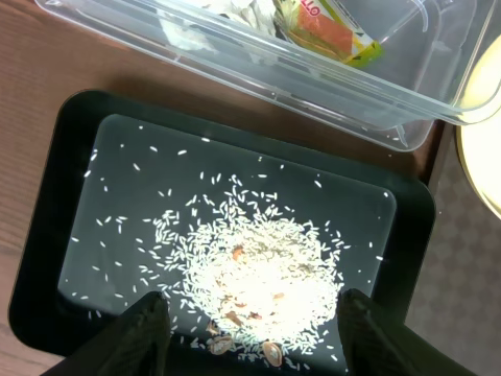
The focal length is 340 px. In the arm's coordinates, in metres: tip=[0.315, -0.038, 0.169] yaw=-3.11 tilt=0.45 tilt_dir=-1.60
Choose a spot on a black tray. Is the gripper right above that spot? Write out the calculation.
Black tray: pixel (102, 120)
Where the gripper would land: (241, 229)
Offset right in the picture ≈ -0.110 m
Offset up in the picture ≈ 0.086 m
Picture right, in the arm's axes = (cos(yaw), sin(yaw)) = (cos(-3.11), sin(-3.11)) = (-1.000, -0.032)
Picture up, in the arm's axes = (-sin(yaw), cos(yaw)) = (0.032, -1.000)
Move = offset right × picture right + offset up × picture up = -0.110 × (-1.000, -0.032) + 0.086 × (0.032, -1.000) = (0.113, -0.082) m
Goal = tip + move = (0.315, -0.038) + (0.113, -0.082) = (0.428, -0.120) m
Length of the move = √(0.113² + (-0.082)²) = 0.140 m
Lined up (within 0.02 m)? 0.140 ≥ 0.02, so no
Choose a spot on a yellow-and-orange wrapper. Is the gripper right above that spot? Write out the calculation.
Yellow-and-orange wrapper: pixel (315, 22)
Where the gripper would land: (241, 229)
Offset right in the picture ≈ 0.054 m
Offset up in the picture ≈ 0.157 m
Picture right, in the arm's axes = (cos(yaw), sin(yaw)) = (cos(-3.11), sin(-3.11)) = (-1.000, -0.032)
Picture up, in the arm's axes = (-sin(yaw), cos(yaw)) = (0.032, -1.000)
Move = offset right × picture right + offset up × picture up = 0.054 × (-1.000, -0.032) + 0.157 × (0.032, -1.000) = (-0.049, -0.159) m
Goal = tip + move = (0.315, -0.038) + (-0.049, -0.159) = (0.266, -0.197) m
Length of the move = √((-0.049)² + (-0.159)²) = 0.166 m
Lined up (within 0.02 m)? 0.166 ≥ 0.02, so no
